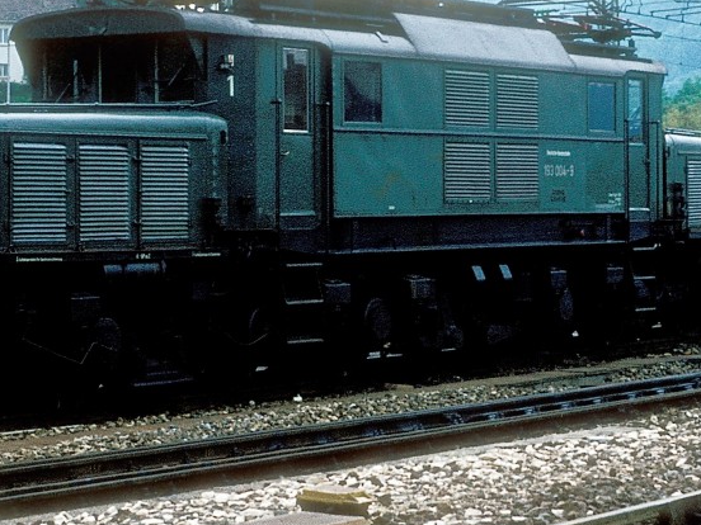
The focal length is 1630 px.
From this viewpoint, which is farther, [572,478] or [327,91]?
[327,91]

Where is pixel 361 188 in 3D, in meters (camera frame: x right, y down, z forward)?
(0.11, -0.75, 16.58)

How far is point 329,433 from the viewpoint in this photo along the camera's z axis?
12.9 m

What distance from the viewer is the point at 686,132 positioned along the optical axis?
23.0 metres

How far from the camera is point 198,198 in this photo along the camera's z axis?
15196 mm

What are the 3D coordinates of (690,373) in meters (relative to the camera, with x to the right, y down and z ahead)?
(3.49, 1.14, 16.75)

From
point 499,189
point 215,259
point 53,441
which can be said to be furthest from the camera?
point 499,189

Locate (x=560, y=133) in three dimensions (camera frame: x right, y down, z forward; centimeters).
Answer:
(249, -152, 1922)

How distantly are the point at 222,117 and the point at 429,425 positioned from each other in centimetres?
378

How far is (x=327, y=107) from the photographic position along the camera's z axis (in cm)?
1624

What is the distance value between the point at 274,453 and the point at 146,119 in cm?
413

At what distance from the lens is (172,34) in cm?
1541

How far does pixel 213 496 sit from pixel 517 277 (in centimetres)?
886

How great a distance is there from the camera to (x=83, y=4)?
1632cm

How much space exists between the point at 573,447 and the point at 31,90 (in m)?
6.95

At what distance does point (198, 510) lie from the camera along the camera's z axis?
10103 millimetres

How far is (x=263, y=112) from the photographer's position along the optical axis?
1553 cm

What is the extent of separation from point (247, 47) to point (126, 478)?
5.79m

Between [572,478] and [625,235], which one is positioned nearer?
[572,478]

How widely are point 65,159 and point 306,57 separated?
3033mm

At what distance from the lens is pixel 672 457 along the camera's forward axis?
1193cm

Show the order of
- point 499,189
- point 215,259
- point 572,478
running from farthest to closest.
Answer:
point 499,189, point 215,259, point 572,478

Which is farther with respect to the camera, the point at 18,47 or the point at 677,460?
the point at 18,47
